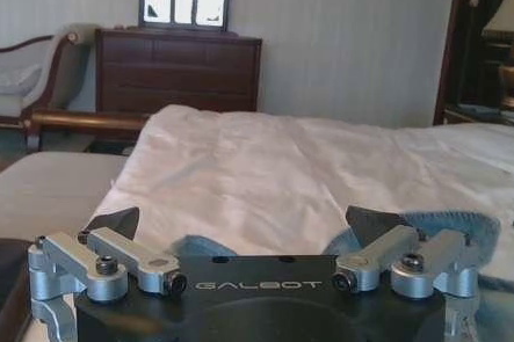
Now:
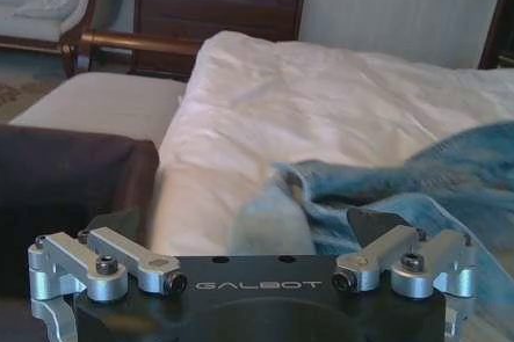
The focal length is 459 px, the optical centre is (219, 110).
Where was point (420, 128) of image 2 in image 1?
[332, 202]
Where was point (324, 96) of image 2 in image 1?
[248, 173]
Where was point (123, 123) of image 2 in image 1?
[62, 206]
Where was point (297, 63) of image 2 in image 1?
[234, 136]
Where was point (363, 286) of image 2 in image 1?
on the gripper
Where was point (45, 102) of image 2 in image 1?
out of view
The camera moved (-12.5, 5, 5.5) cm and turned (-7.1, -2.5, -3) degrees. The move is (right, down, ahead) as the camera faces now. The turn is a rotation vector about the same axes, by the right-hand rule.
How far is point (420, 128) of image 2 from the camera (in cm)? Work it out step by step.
In image 1: (332, 202)
Lens distortion: small
With the camera's turn undone = (332, 202) rotated by (7.1, 2.5, 3) degrees = (348, 151)
Shift in x = 348 − 420 = -72 px
Pixels from centre = 348 − 219 = 129 px
Depth = (focal length × move right − pixels from centre × move ahead) / shift = (459 × (-12.5) − 129 × 5.5) / (-72) = (-5737.5 − 709.5) / (-72) = -6447 / (-72) = 89.5 cm
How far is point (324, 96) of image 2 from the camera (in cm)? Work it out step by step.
In image 1: (248, 173)
Lens distortion: small
With the camera's turn undone = (248, 173) rotated by (7.1, 2.5, 3) degrees = (266, 118)
Shift in x = 266 − 324 = -58 px
Pixels from centre = 266 − 219 = 47 px
Depth = (focal length × move right − pixels from centre × move ahead) / shift = (459 × (-12.5) − 47 × 5.5) / (-58) = (-5737.5 − 258.5) / (-58) = -5996 / (-58) = 103.4 cm
